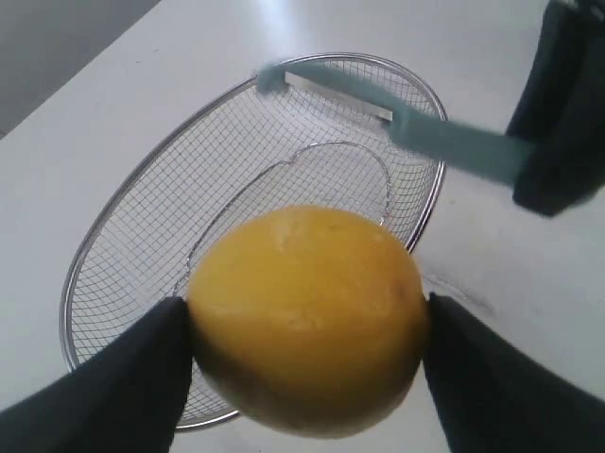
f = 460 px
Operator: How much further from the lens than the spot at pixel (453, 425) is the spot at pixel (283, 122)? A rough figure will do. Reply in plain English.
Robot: I'd say 13 in.
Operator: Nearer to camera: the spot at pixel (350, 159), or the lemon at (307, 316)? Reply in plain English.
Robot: Going with the lemon at (307, 316).
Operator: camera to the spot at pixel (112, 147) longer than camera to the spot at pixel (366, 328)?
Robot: yes
